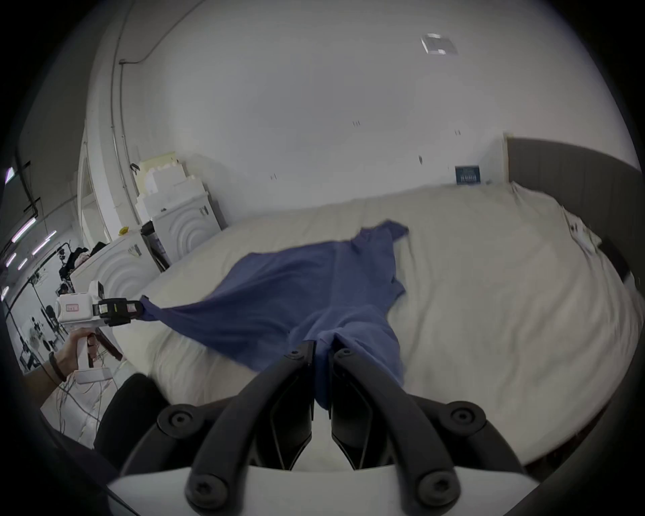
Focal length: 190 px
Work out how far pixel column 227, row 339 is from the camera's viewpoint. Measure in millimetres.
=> ~319 mm.
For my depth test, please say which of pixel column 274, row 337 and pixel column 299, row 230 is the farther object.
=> Pixel column 299, row 230.
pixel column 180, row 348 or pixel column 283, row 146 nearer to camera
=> Pixel column 180, row 348.
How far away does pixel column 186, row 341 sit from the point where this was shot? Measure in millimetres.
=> ~360 mm.
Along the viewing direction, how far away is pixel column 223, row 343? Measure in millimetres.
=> ~316 mm.
